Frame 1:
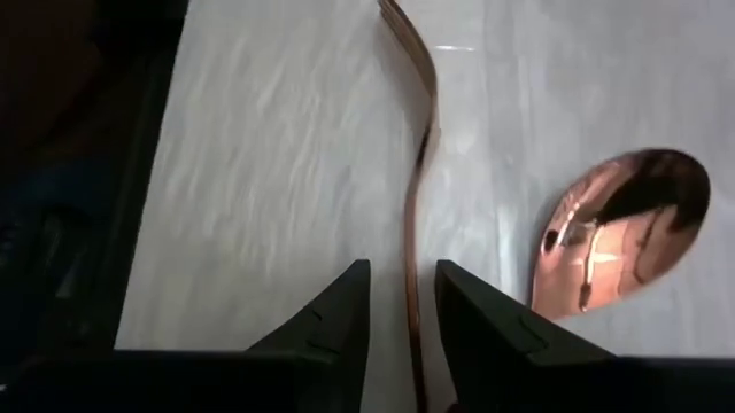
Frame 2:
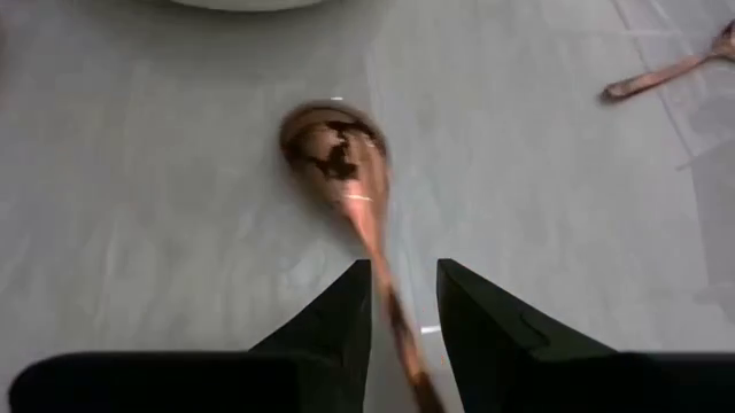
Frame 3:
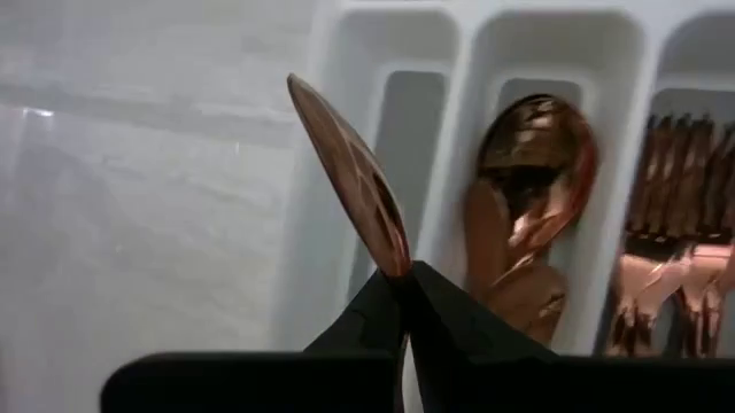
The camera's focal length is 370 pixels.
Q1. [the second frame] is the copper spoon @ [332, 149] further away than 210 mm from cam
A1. no

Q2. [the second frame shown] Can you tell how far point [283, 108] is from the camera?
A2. about 162 mm

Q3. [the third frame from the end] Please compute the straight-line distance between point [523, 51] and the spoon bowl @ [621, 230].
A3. about 66 mm

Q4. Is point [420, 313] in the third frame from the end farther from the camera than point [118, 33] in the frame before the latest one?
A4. no

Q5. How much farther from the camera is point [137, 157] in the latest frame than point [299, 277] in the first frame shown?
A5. 155 mm

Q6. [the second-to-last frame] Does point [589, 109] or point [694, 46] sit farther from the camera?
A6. point [694, 46]

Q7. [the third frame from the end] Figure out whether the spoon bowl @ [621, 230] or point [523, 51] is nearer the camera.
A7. the spoon bowl @ [621, 230]

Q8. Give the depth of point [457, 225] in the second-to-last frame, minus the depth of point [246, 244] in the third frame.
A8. -72 mm

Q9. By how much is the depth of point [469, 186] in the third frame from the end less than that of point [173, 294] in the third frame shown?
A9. 133 mm

